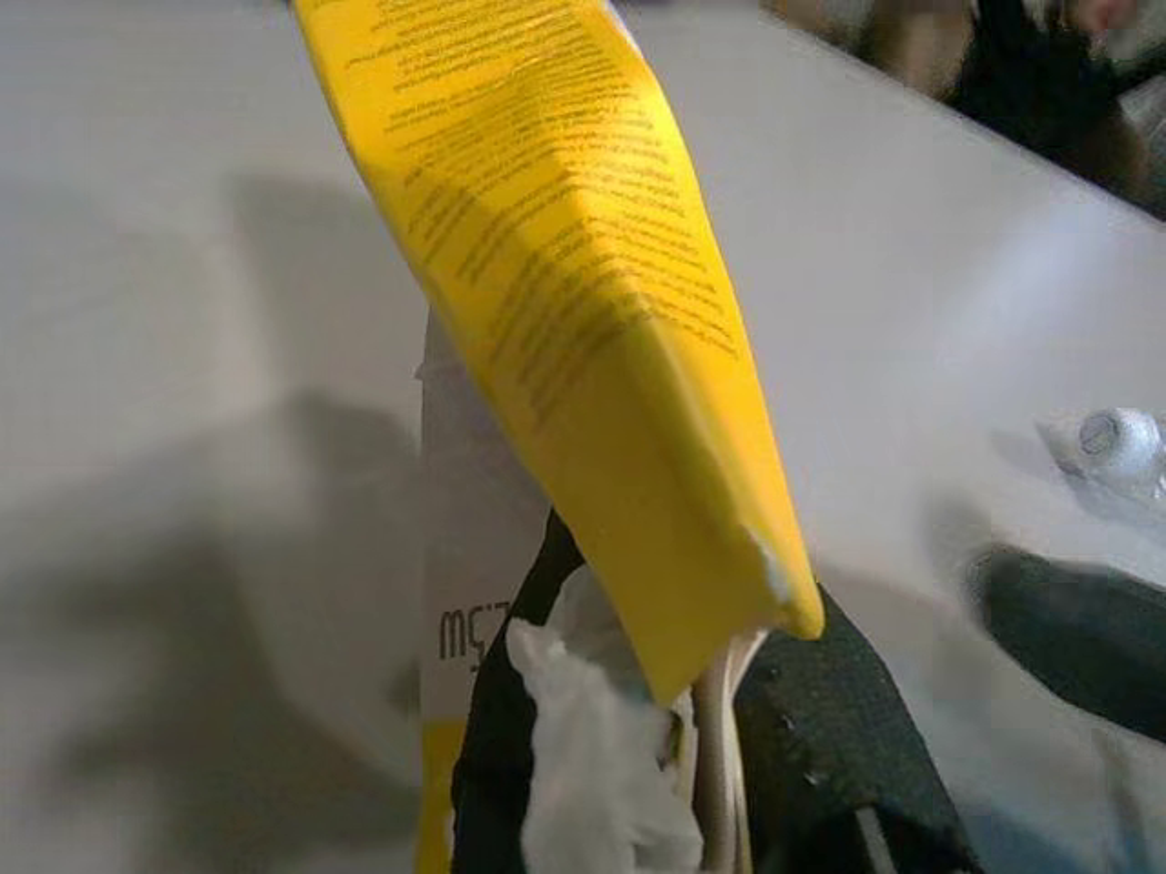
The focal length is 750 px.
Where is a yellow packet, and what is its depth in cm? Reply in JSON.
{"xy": [507, 126], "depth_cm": 8.7}
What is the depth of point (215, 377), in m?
0.241
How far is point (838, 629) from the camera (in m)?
0.071
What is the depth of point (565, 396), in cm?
6.8
